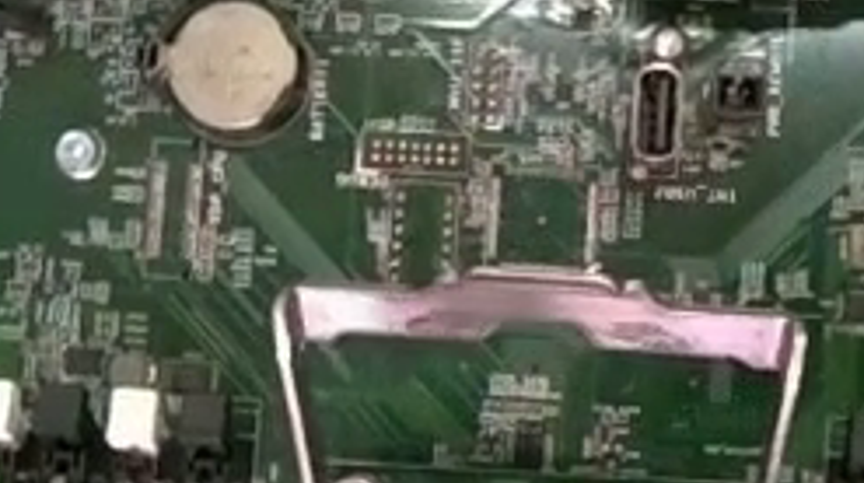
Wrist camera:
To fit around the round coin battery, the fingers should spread 2.3 cm.
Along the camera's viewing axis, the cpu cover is 21.4 cm out.
